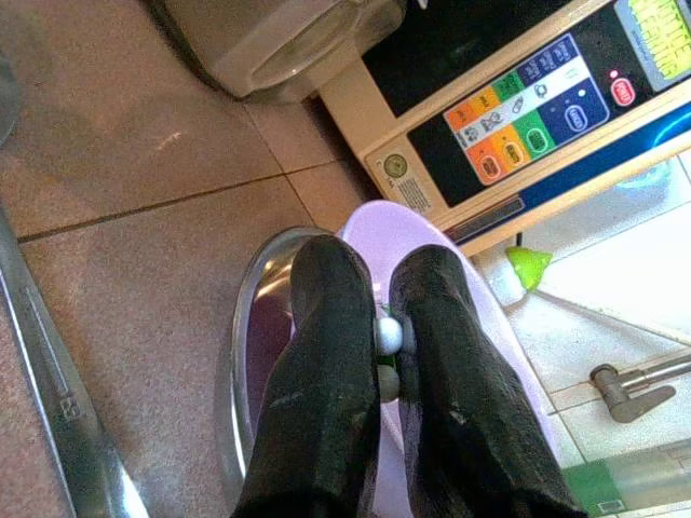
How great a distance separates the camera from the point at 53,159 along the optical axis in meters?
0.14

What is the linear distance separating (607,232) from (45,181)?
526mm

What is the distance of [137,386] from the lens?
131mm

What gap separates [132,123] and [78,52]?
3.3 centimetres

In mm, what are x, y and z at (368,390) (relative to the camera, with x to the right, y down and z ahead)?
(3, 19, 63)

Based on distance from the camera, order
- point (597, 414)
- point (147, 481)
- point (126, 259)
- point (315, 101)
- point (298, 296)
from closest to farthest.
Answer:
1. point (298, 296)
2. point (147, 481)
3. point (126, 259)
4. point (315, 101)
5. point (597, 414)

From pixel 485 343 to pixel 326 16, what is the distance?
20.6 cm

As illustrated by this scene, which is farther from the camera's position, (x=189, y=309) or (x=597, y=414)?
(x=597, y=414)

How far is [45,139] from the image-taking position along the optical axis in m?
0.14

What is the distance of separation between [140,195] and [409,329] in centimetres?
13.3

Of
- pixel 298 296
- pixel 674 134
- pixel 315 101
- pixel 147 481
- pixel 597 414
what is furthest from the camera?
pixel 597 414

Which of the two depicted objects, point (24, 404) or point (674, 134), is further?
point (674, 134)

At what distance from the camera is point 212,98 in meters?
0.25

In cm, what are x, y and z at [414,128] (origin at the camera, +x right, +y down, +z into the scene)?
(5.3, -10.4, 34.3)

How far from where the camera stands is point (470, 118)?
0.33 metres

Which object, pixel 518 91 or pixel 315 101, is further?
pixel 315 101

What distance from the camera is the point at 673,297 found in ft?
1.63

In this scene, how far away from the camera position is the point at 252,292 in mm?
153

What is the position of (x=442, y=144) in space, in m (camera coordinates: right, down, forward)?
(0.075, -0.092, 0.342)

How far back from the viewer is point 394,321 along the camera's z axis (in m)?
0.09

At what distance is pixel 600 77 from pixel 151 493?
13.95 inches

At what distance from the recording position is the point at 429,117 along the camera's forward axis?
0.34 m

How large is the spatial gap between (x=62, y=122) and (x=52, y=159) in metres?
0.02
